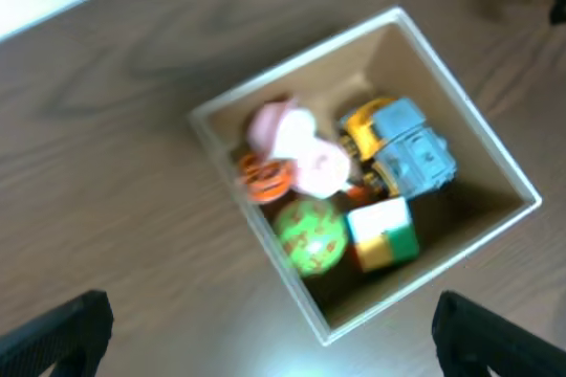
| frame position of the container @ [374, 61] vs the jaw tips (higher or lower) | higher |
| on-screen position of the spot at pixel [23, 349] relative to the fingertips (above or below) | below |
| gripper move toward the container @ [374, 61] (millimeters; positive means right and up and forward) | [105, 39, 281] |
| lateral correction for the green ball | right |
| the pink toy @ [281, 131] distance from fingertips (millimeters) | 202 |
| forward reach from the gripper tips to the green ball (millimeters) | 160 |
